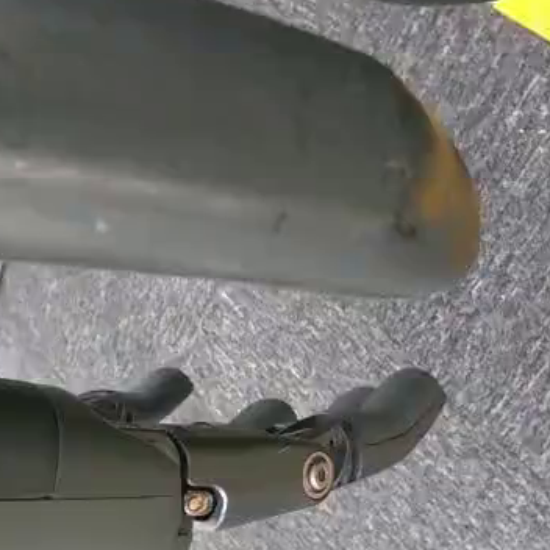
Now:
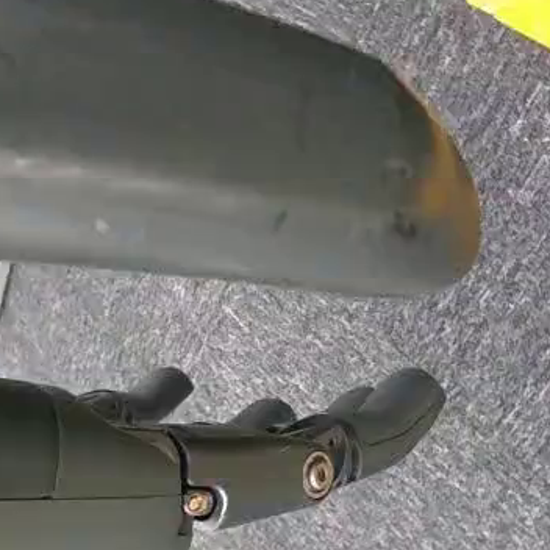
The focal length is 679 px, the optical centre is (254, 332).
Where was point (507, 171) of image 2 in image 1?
[501, 162]
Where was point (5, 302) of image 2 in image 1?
[2, 281]
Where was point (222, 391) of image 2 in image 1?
[216, 374]
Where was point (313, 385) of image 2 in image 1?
[306, 370]
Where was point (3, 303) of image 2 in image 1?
[0, 282]
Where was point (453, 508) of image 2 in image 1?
[441, 495]
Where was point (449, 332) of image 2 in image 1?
[441, 321]
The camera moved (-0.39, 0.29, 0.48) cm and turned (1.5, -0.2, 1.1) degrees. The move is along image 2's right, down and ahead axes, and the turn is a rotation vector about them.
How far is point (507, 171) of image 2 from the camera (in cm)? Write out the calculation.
Match in image 1: (501, 162)
Lens distortion: small
Corrected for the turn = (501, 162) rotated by (-1.5, 0.2, -1.1) degrees = (499, 176)
Disparity in x = 499 - 507 = -8 px, too small to triangulate
Depth ~ 57.6 cm
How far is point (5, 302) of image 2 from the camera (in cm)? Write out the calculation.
Match in image 1: (2, 281)
Lens distortion: small
Corrected for the turn = (2, 281) rotated by (-1.5, 0.2, -1.1) degrees = (4, 304)
Disparity in y = 304 - 302 = 2 px, too small to triangulate
Depth ~ 124.7 cm
